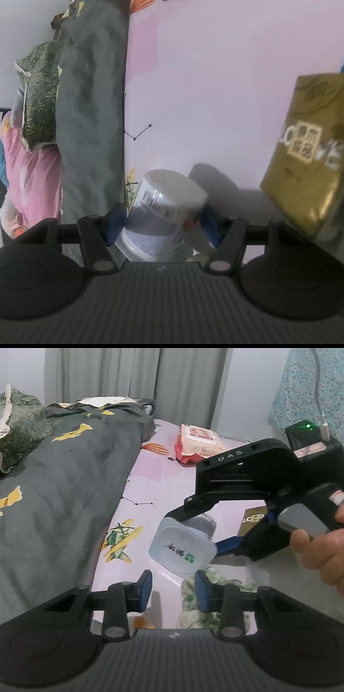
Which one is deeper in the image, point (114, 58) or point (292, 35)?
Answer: point (114, 58)
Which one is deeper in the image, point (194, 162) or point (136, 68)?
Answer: point (136, 68)
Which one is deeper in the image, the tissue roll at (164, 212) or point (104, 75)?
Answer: point (104, 75)
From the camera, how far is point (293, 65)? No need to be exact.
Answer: ~103mm
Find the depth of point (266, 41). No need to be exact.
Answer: ~113mm
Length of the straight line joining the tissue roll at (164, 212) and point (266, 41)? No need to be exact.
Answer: ~143mm
